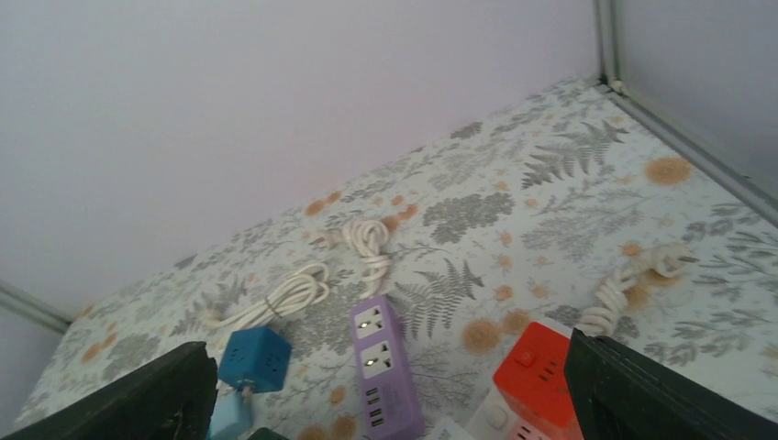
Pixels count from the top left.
(1) In a pixel editor, which arrow, left or right, would you hold to drag a marker placed on the blue cube socket @ (258, 352) over to the red cube socket @ (530, 382)?
Solution: Right.
(2) Suppose a bug flipped the camera feed horizontally. Would the blue cube socket @ (258, 352) then show up to the right or left of the red cube socket @ (530, 382)?
Solution: Right.
